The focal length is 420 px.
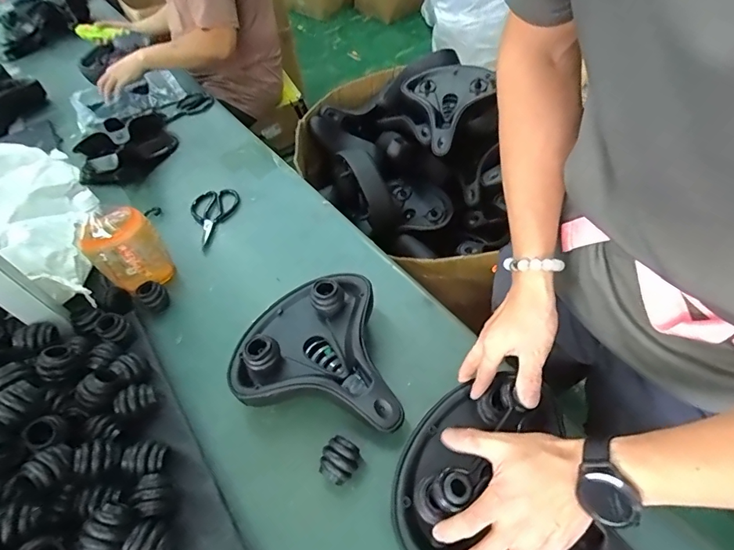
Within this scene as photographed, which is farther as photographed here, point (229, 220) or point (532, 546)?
point (229, 220)

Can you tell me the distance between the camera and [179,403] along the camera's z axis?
0.613m

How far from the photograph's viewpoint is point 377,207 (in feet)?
3.338

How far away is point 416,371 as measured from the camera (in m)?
0.620

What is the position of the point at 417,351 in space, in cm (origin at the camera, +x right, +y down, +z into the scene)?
(7.7, 11.6, 63.8)

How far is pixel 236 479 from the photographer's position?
54.5 centimetres

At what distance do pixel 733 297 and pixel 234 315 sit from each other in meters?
0.656

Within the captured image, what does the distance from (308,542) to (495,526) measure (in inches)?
9.14

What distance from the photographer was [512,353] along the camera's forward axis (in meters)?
0.449

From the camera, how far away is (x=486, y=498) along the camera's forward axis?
38.3 centimetres

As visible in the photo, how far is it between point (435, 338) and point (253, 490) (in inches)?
12.88

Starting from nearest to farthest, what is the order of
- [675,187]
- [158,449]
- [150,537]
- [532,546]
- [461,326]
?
[675,187] → [532,546] → [150,537] → [158,449] → [461,326]

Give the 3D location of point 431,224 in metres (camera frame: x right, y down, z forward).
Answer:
(0.161, -0.126, 1.042)

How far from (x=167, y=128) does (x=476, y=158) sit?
2.727 ft

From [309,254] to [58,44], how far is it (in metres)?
1.773

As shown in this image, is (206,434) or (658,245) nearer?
(658,245)

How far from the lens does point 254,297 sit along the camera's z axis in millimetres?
748

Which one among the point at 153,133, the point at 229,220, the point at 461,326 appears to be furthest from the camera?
the point at 153,133

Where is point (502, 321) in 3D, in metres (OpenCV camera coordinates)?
(0.145, 0.050, 0.449)

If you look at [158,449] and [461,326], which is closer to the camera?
[158,449]

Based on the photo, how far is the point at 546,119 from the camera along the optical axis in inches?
16.25

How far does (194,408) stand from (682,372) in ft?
1.971

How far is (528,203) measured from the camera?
43.6cm
